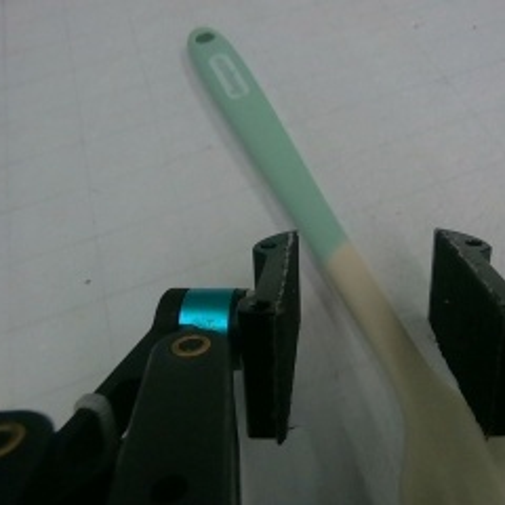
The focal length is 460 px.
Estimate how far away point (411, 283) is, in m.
0.12
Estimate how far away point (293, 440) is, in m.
0.10
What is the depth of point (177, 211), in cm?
13.0
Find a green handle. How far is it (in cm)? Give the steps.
Pixel: (232, 85)
Endpoints: (248, 153), (283, 130)
Span in the image = √((283 − 248)² + (153 − 130)²) = 42 px
Physical span ≈ 1.3 cm
Depth = focal length × physical span / span in the image = 460 × 1.3 / 42 = 14.2 cm
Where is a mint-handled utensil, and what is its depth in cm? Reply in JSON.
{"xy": [449, 472], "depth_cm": 9.0}
